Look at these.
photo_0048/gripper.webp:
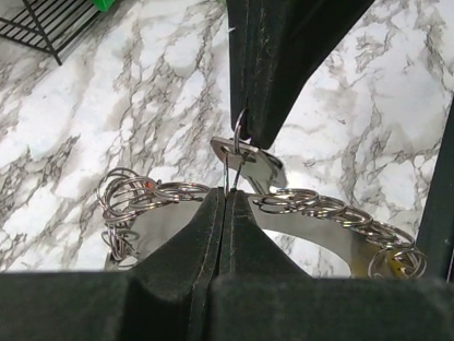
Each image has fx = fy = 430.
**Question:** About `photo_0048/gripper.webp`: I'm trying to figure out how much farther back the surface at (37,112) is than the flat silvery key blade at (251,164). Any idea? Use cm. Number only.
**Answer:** 36.9

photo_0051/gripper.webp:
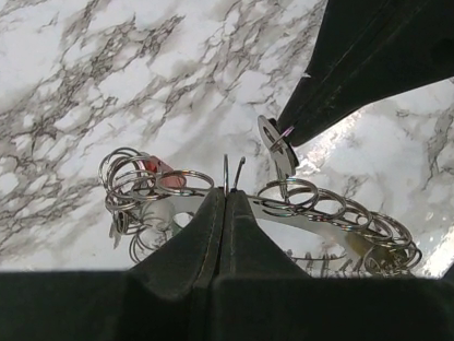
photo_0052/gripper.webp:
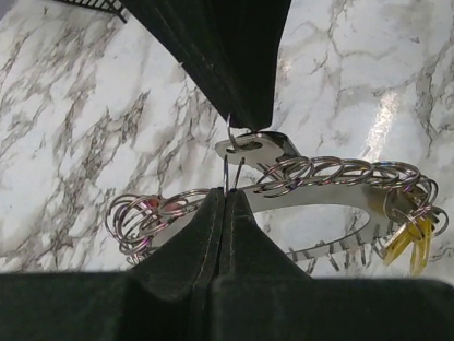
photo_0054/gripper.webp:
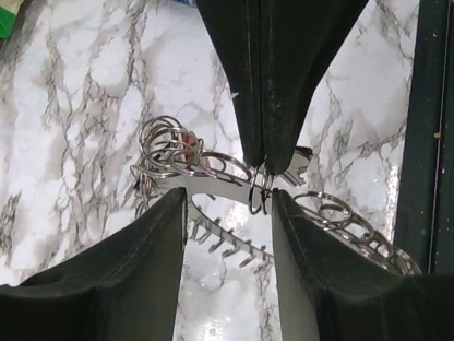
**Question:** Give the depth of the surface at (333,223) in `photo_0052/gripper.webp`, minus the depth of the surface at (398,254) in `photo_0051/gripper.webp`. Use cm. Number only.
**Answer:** 21.7

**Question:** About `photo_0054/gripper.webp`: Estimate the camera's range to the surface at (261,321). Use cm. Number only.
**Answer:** 38.7

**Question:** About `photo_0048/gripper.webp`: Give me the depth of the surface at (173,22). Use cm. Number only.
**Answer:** 58.4

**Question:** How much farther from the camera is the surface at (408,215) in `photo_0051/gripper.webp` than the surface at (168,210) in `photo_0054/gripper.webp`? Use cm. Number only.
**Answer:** 27.4

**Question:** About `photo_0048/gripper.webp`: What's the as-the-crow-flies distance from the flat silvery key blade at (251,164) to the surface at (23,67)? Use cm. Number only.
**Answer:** 50.9

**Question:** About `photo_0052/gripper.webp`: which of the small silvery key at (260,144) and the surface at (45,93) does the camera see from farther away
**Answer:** surface at (45,93)

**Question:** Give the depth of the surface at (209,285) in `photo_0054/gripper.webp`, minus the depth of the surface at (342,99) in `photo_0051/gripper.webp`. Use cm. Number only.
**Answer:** 28.6

